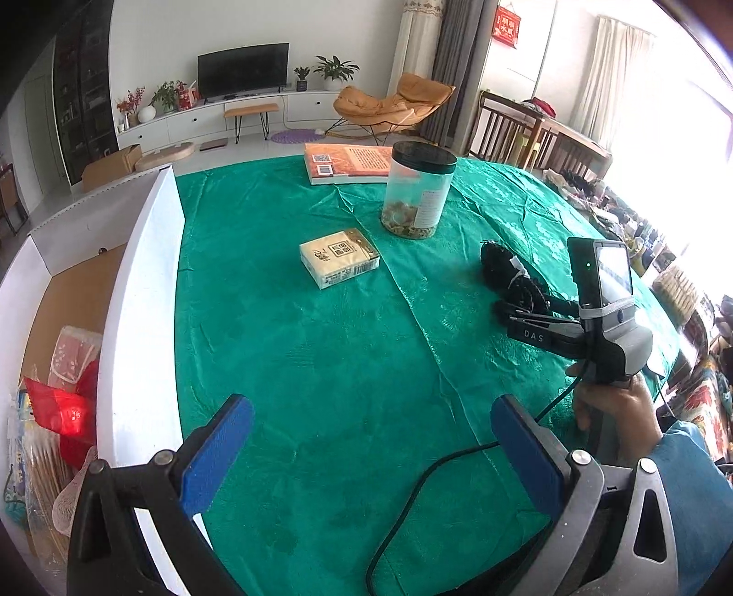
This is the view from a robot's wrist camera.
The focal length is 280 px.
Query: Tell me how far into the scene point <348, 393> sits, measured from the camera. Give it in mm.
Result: 227
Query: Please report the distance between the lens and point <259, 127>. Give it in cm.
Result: 202.2
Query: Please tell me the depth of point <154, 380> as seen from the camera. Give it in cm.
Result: 16.3
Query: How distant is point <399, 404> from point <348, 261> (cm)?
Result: 15.4
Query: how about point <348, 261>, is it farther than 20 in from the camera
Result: no
